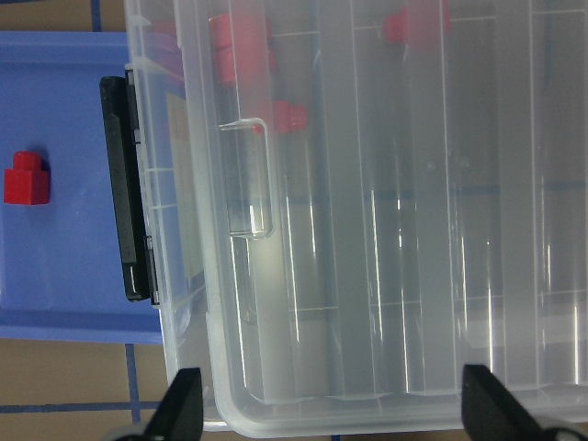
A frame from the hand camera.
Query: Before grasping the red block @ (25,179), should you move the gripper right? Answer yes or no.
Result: No.
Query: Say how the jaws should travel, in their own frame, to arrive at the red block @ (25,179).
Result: Left 303 mm, up 69 mm and forward 299 mm.
